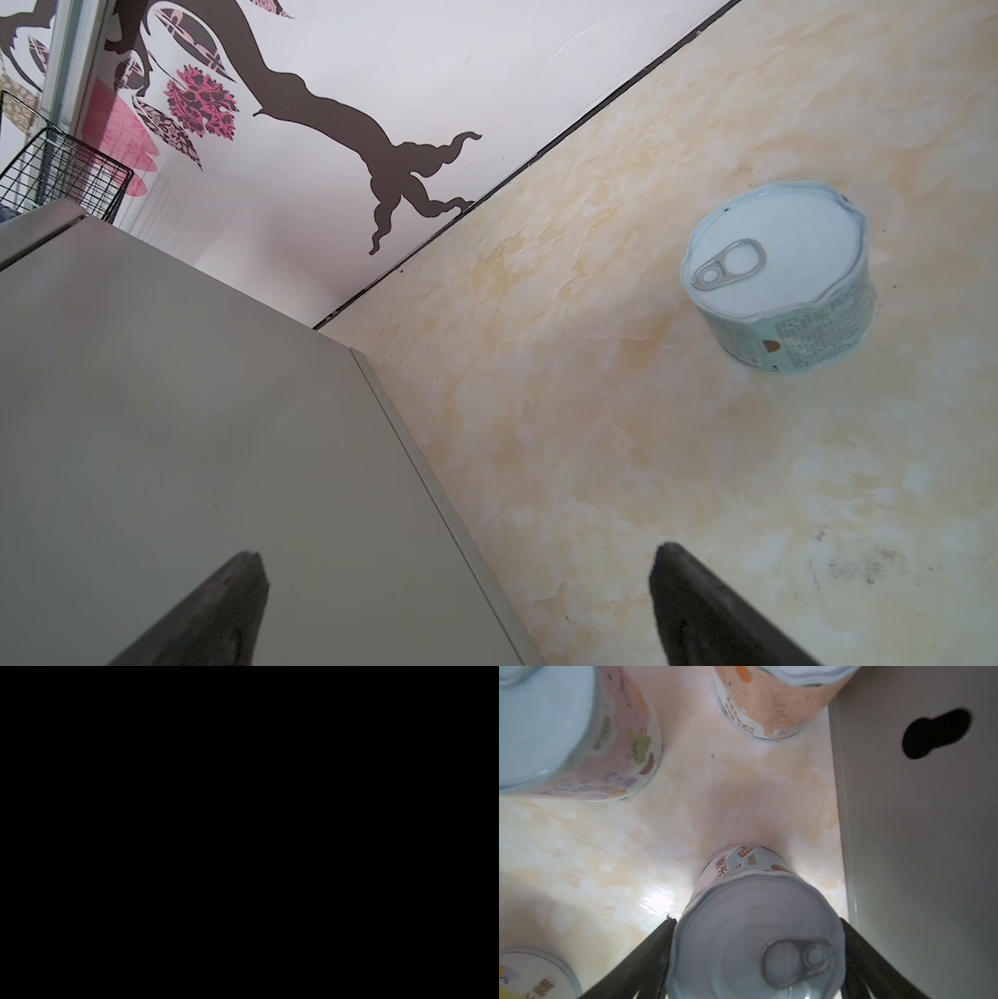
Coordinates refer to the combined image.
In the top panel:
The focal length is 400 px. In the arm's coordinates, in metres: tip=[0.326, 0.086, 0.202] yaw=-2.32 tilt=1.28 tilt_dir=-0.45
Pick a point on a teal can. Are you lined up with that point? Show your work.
Teal can: at (780, 290)
Going straight down, the gripper lands at: (711, 631)
Gap right in the image ≈ 0.094 m
Gap up in the image ≈ 0.113 m
Image right, in the arm's axes = (cos(yaw), sin(yaw)) = (cos(-2.32), sin(-2.32)) = (-0.681, -0.732)
Image up, in the arm's axes = (-sin(yaw), cos(yaw)) = (0.732, -0.681)
Move = gap right · image right + gap up · image up = 0.094 · (-0.681, -0.732) + 0.113 · (0.732, -0.681) = (0.019, -0.146) m
New position = tip + move = (0.326, 0.086) + (0.019, -0.146) = (0.345, -0.060) m
Distance to move = √(0.019² + (-0.146)²) = 0.147 m
Lined up (within 0.02 m)? 0.147 ≥ 0.02, so no
